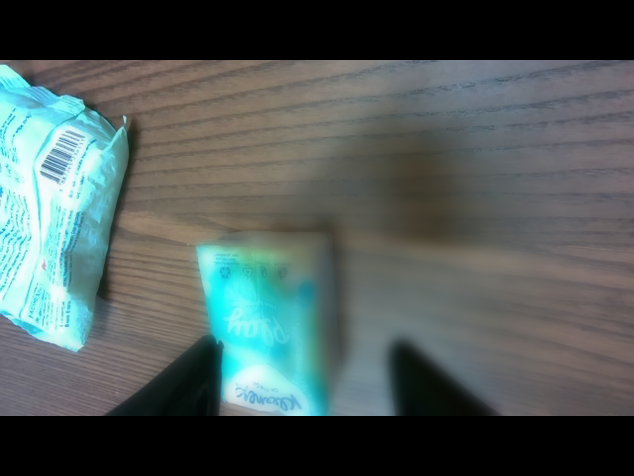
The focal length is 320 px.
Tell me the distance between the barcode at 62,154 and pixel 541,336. 21.2 centimeters.
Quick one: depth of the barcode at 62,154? 13.8 centimeters.
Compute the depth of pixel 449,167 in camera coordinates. 11.9 centimeters.
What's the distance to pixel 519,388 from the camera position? 13.0 centimeters.
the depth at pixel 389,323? 13.9 centimeters.
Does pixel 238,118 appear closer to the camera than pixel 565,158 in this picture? No.
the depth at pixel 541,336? 12.3 centimeters.
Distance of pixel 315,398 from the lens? 12.5 centimeters.
